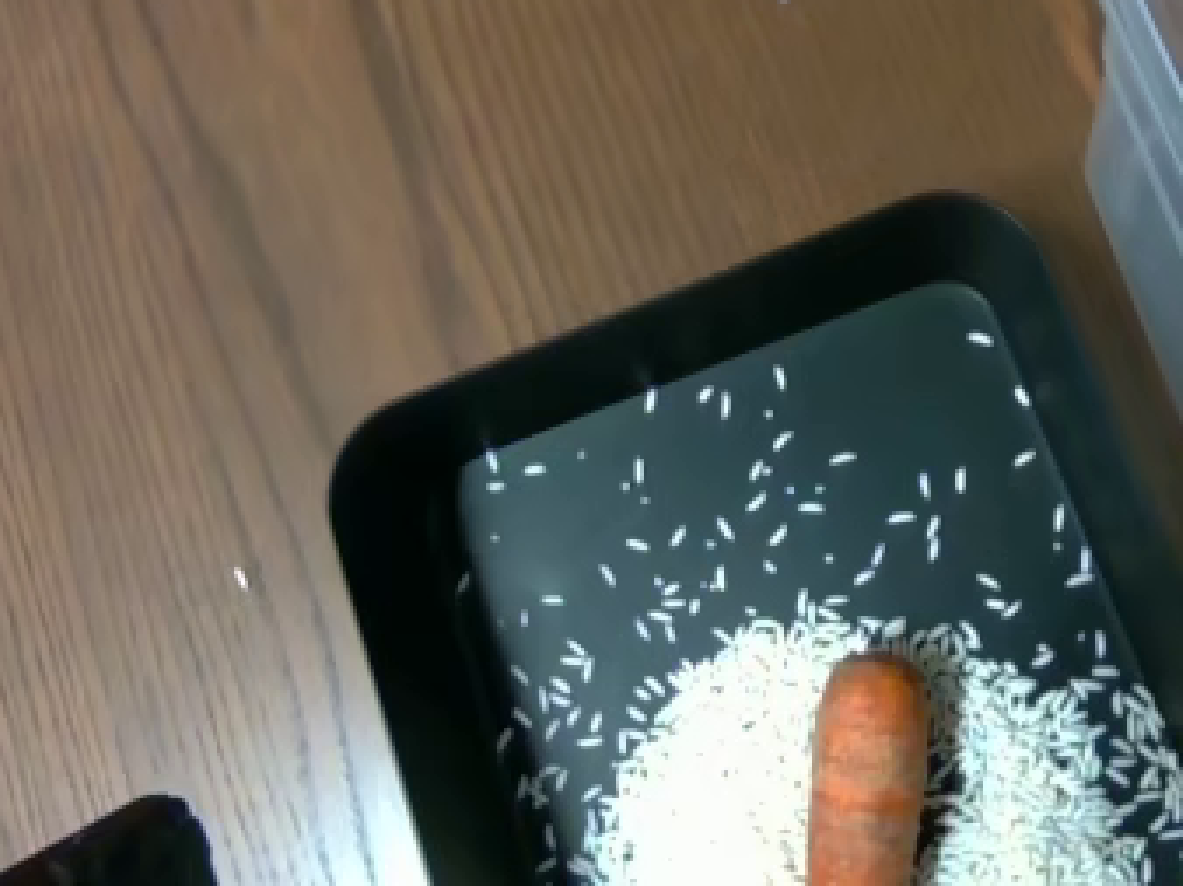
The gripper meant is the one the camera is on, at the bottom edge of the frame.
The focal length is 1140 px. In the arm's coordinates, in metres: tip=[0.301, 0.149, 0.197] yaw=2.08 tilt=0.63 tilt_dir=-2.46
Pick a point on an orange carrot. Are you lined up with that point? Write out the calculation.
Orange carrot: pixel (859, 838)
Going straight down, the gripper lands at: (824, 720)
Gap right in the picture: about 0.008 m
Gap up in the picture: about -0.027 m
Picture right, in the arm's axes = (cos(yaw), sin(yaw)) = (cos(2.08), sin(2.08)) = (-0.487, 0.873)
Picture up, in the arm's axes = (-sin(yaw), cos(yaw)) = (-0.873, -0.487)
Move = gap right * picture right + gap up * picture up = 0.008 * (-0.487, 0.873) + (-0.027) * (-0.873, -0.487) = (0.020, 0.020) m
Target = tip + move = (0.301, 0.149) + (0.020, 0.020) = (0.321, 0.169) m
Length of the move = sqrt(0.020^2 + 0.020^2) = 0.028 m
Lined up (within 0.02 m)? 0.028 >= 0.02, so no
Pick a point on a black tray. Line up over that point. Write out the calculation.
Black tray: pixel (397, 523)
Going straight down, the gripper lands at: (824, 720)
Gap right in the picture: about -0.115 m
Gap up in the picture: about 0.048 m
Picture right, in the arm's axes = (cos(yaw), sin(yaw)) = (cos(2.08), sin(2.08)) = (-0.487, 0.873)
Picture up, in the arm's axes = (-sin(yaw), cos(yaw)) = (-0.873, -0.487)
Move = gap right * picture right + gap up * picture up = -0.115 * (-0.487, 0.873) + 0.048 * (-0.873, -0.487) = (0.014, -0.124) m
Target = tip + move = (0.301, 0.149) + (0.014, -0.124) = (0.315, 0.025) m
Length of the move = sqrt(0.014^2 + (-0.124)^2) = 0.125 m
Lined up before the move (within 0.02 m)? 0.125 >= 0.02, so no
